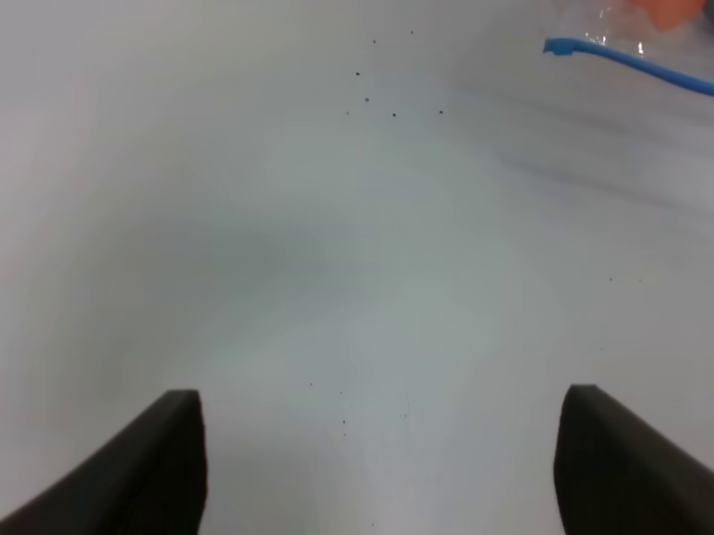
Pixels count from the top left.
[INFO] pixel (x=169, y=369) depth value: 42.3 cm
[INFO] table in view: yes
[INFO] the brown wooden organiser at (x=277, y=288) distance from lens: no brown wooden organiser in this image
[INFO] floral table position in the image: not visible
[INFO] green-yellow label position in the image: not in view
[INFO] pixel (x=538, y=401) depth from viewpoint: 42.7 cm
